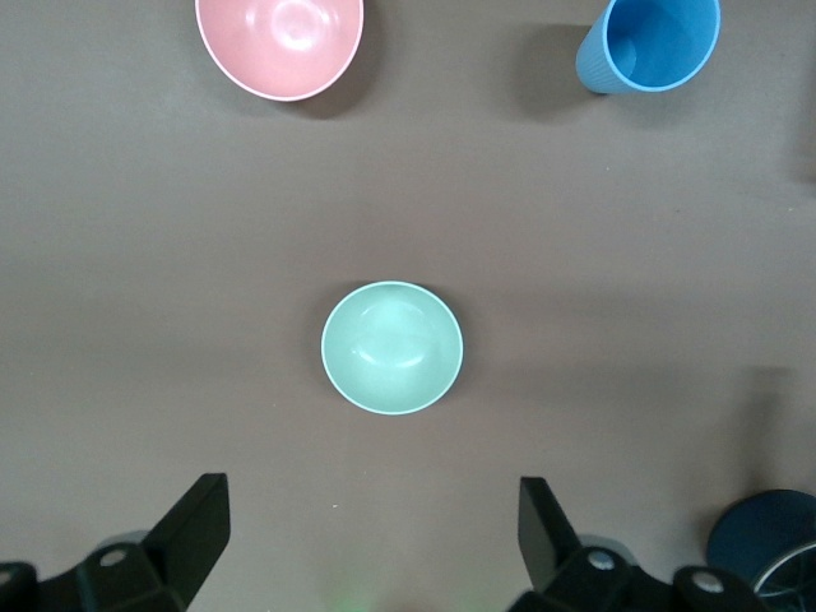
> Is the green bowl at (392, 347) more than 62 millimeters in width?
yes
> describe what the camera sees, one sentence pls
A pink bowl, a light green bowl, a blue cup and a dark cup-like object sit on a plain greyish surface, with two black gripper fingers at the bottom edge.
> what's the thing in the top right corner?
It's a blue cup.
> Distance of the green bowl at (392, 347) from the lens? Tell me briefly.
Around 511 millimeters.
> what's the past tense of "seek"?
Sought
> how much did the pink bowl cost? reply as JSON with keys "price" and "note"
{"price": null, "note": "can't tell the price from a photo"}
